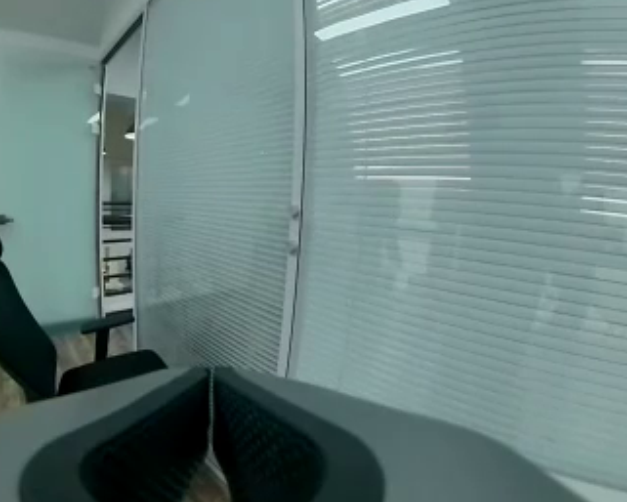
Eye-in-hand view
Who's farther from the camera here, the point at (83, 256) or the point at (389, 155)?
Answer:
The point at (83, 256).
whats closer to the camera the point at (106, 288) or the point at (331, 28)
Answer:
The point at (331, 28).
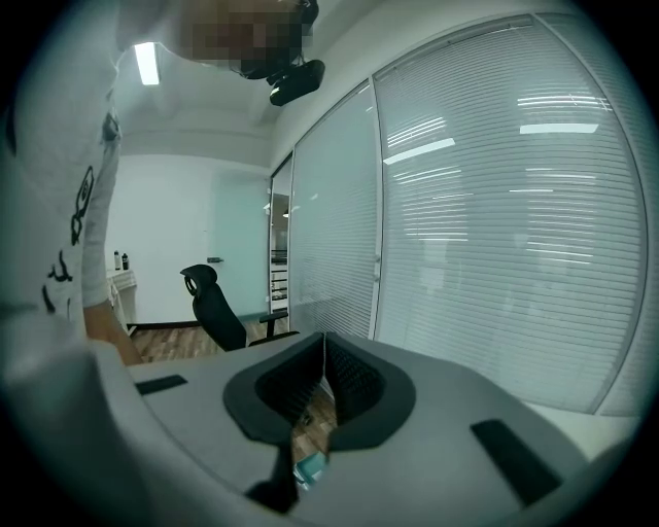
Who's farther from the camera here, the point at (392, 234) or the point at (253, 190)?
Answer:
The point at (253, 190).
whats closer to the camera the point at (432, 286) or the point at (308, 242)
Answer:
The point at (432, 286).
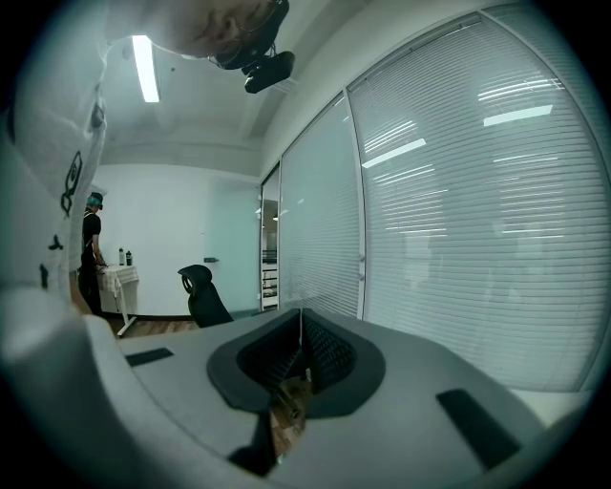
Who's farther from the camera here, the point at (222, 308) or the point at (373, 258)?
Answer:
The point at (222, 308).
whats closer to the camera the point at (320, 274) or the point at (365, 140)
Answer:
The point at (365, 140).
